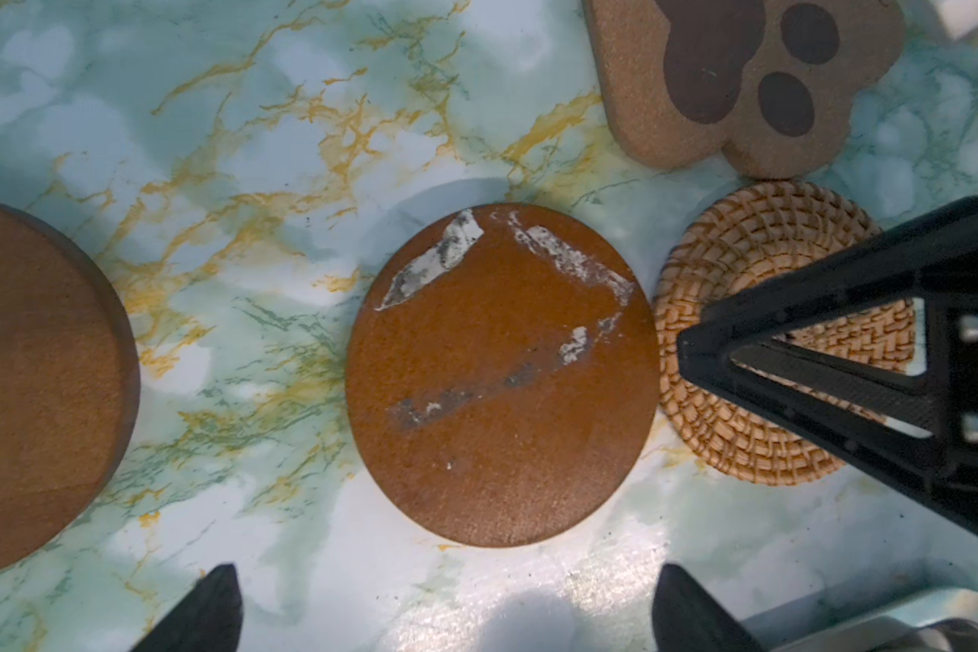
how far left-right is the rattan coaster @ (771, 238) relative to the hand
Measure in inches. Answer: 4.8 inches right
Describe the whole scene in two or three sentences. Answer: A brown disc with pale scuff marks sits in the middle of a marbled surface with green, white and gold veining. Around it are a round brown piece at the left, a paw-shaped piece at the top right and a woven round coaster at the right. A black frame-like part partly covers the woven coaster, two dark tips poke in from the bottom edge, and a shiny metallic object shows in the bottom right corner.
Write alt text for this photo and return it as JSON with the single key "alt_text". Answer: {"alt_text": "Top-down view of a scuffed brown disc on a marble-patterned surface, with other coaster-like pieces around it and black gripper parts at the edges."}
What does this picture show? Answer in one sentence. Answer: It shows several flat brown pieces, including a scuffed round disc and a woven coaster, lying on a green and white marbled surface.
